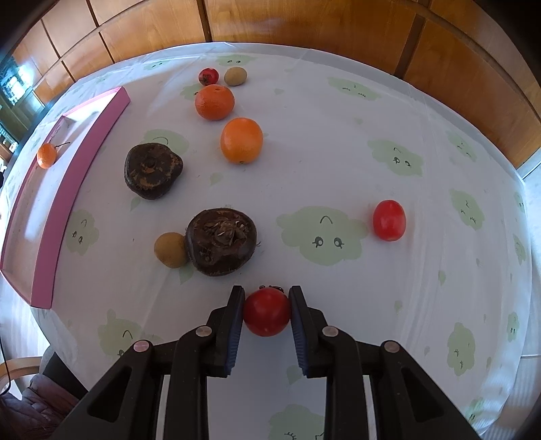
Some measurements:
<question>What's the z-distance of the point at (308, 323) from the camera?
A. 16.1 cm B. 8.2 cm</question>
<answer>B</answer>
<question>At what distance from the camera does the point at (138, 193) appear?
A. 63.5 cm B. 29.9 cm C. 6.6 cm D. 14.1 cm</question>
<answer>D</answer>
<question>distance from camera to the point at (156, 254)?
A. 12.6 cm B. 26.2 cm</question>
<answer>A</answer>
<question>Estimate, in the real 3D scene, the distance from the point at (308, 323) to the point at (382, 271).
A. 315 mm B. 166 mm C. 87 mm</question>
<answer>C</answer>
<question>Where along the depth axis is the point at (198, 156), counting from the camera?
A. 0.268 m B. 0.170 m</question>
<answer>B</answer>
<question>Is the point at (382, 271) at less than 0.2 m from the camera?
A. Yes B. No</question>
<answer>A</answer>
